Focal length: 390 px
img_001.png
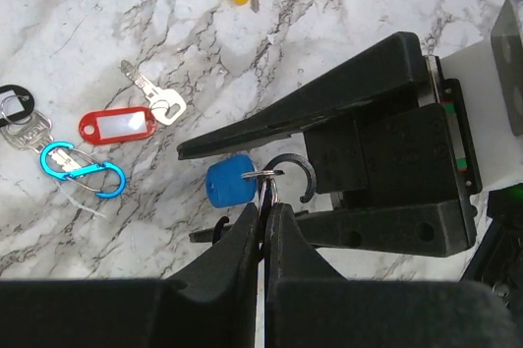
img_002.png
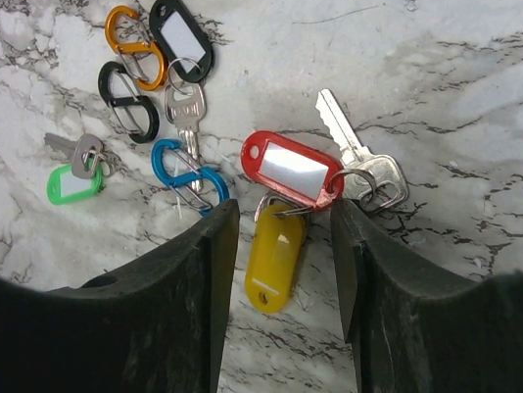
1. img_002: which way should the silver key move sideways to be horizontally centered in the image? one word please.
left
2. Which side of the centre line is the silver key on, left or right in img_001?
left
